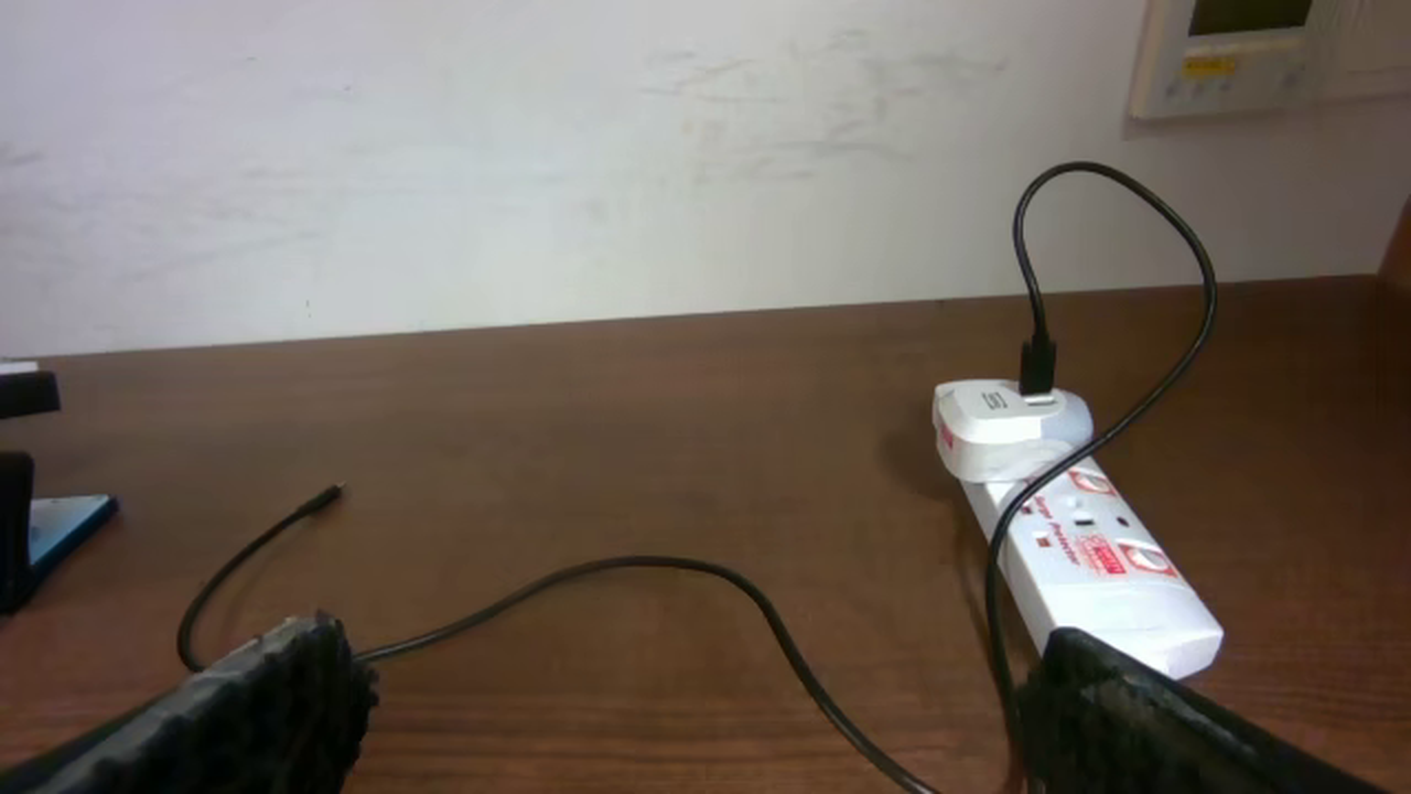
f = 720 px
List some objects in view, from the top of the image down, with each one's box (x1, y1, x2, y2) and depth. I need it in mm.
white wall control panel: [1131, 0, 1411, 119], 518 mm
black usb cable: [176, 161, 1217, 794], 352 mm
white power strip: [961, 459, 1224, 679], 307 mm

